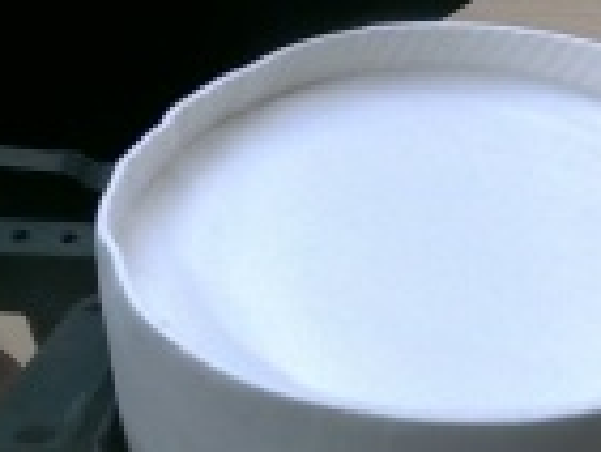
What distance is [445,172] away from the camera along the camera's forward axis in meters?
0.077

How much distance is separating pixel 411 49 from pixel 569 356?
3.9 centimetres

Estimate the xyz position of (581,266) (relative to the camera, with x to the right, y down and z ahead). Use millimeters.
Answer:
(21, 3, 68)

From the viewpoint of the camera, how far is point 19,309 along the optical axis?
195 mm

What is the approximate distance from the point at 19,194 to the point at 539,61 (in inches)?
5.44

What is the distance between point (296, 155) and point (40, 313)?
129 mm

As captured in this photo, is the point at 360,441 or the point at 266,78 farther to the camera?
the point at 266,78

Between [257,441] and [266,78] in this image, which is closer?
[257,441]

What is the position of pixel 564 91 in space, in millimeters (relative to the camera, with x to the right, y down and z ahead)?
(24, -12, 85)

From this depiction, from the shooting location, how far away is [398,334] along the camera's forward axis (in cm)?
6.4

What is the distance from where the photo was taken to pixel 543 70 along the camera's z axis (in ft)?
0.283

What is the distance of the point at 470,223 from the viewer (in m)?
0.072

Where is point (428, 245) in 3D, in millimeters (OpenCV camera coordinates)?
(10, 2, 71)

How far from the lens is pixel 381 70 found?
89 millimetres

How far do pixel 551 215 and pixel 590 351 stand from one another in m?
0.014

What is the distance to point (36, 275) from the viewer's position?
18.8cm

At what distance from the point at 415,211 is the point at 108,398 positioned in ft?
0.100

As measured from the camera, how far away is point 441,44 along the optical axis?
89 millimetres

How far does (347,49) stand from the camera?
0.089m

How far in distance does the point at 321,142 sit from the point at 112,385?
0.028 m
